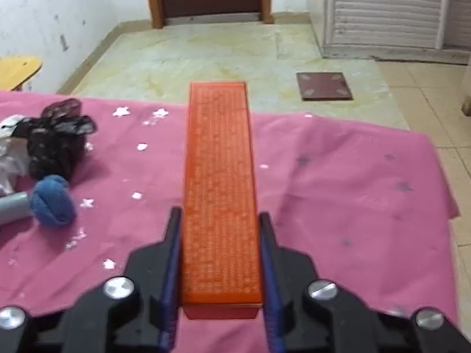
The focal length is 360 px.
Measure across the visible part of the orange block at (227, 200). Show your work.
Real span ≈ 2.2 cm
Opposite edges: (184, 200), (255, 200)
Span in pixels = 255 - 184 = 71 px
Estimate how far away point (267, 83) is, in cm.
183.6
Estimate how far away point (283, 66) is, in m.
1.97
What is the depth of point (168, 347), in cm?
7.1
